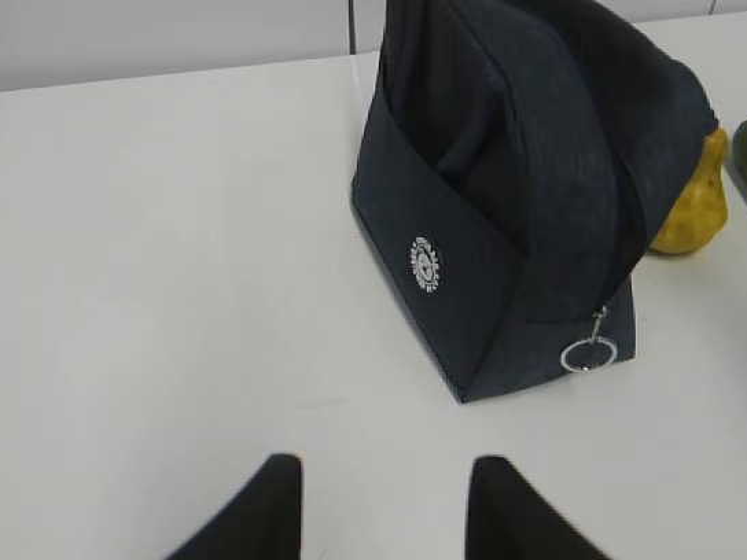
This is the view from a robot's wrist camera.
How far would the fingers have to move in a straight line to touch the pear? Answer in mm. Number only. 353
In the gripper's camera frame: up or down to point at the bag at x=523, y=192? up
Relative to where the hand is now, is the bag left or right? right
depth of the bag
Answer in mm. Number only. 277
